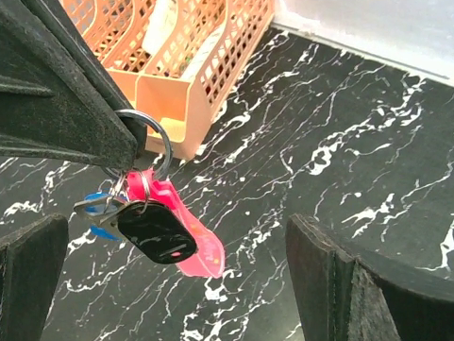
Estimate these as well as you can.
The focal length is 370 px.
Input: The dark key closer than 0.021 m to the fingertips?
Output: yes
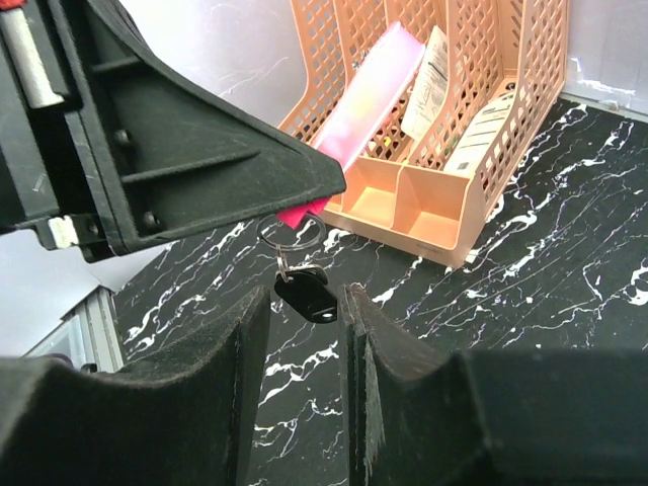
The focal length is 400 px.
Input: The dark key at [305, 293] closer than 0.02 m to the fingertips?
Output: no
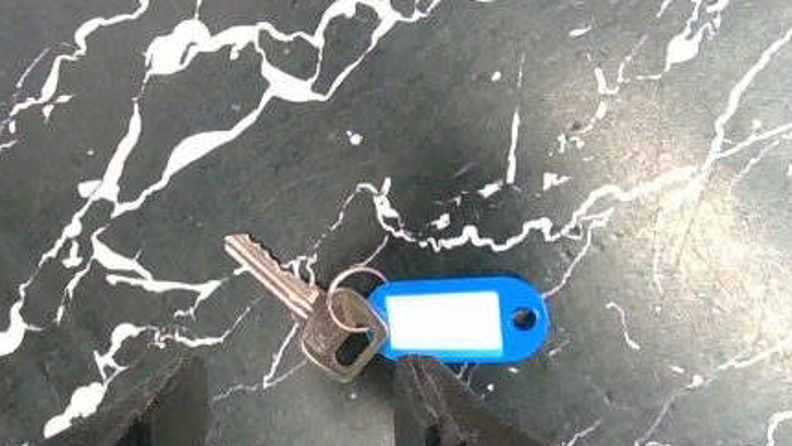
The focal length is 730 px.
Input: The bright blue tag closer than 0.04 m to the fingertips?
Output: no
